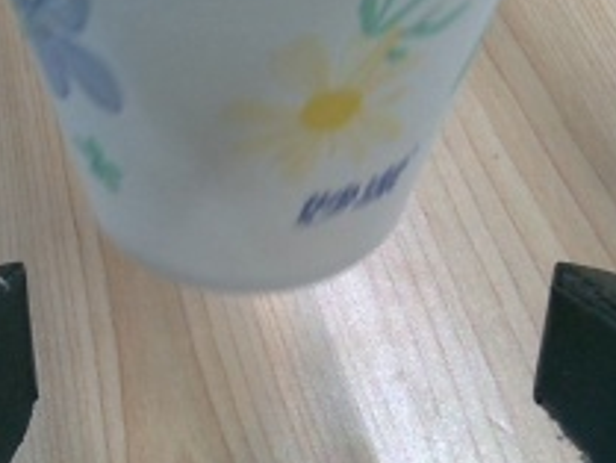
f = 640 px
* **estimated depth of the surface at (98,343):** 154 mm.
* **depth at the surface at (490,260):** 176 mm.
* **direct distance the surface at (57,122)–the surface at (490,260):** 129 mm.
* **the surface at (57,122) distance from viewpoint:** 184 mm.
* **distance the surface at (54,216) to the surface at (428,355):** 105 mm.
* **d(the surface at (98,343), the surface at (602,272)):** 112 mm.
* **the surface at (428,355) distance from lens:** 162 mm.
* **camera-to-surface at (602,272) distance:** 95 mm.
